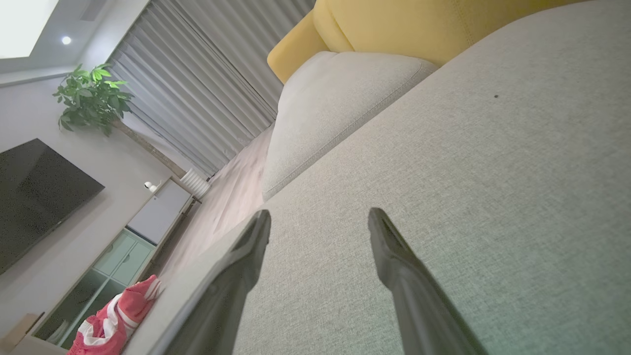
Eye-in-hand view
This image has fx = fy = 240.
What depth does the camera see point 312,38 at in millimeters?
Answer:
Approximately 2426 mm
How far is point 549,180 from where the picture was taken in millimeters?
Answer:
Approximately 152 mm
Of point 421,274 and point 104,286, which is a longer way from the camera?
Answer:
Point 104,286
Can you tell how far point 60,329 is from the camera in millimeters?
Answer:
Approximately 1524 mm
Give the 3D distance separating point 549,180 and point 104,286. (Unit: millimeters)
Answer:
Approximately 2559 mm
